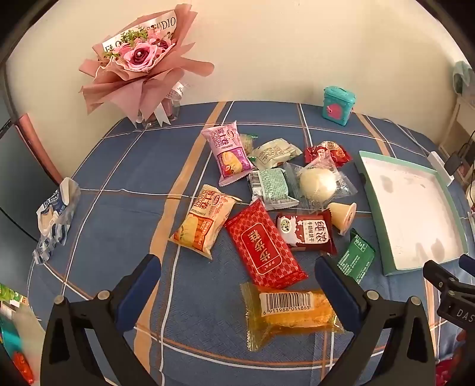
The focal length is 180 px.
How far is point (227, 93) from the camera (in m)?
0.472
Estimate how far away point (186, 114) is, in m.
0.465
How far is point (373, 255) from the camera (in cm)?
17.7
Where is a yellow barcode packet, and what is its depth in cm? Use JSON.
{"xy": [272, 311], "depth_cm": 14.0}
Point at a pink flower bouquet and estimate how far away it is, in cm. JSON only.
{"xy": [139, 64], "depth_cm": 24.6}
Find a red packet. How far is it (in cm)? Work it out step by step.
Position in the image: (269, 262)
Endpoints: (243, 262), (282, 238)
Size in the image = sqrt((282 - 243)**2 + (262 - 238)**2) = 46 px
Actual size ~ 5.3 cm
Distance = focal length * actual size / size in the image = 180 * 5.3 / 46 = 20.7 cm
